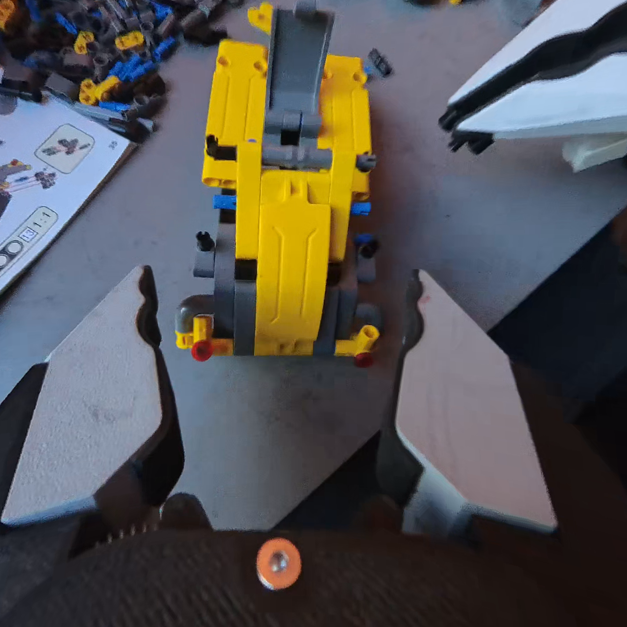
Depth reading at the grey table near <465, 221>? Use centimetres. Close to 20.7 centimeters.
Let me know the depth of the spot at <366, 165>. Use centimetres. The depth is 15.2 centimeters.
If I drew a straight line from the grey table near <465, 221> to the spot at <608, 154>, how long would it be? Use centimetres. The distance is about 6.2 centimeters.
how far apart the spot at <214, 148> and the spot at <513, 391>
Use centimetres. Looks like 13.4 centimeters.
